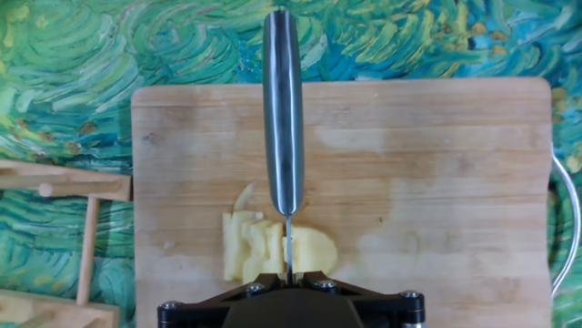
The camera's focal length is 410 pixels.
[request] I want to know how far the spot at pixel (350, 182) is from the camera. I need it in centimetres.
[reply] 33.0 centimetres
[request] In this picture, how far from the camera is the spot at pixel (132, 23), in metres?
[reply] 0.369 metres
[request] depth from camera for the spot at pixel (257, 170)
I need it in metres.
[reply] 0.338 metres
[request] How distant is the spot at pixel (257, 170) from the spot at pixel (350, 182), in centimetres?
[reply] 6.3 centimetres
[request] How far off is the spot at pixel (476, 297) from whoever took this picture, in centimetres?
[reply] 31.8 centimetres
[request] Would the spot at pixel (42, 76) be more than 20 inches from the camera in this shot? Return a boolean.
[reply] False
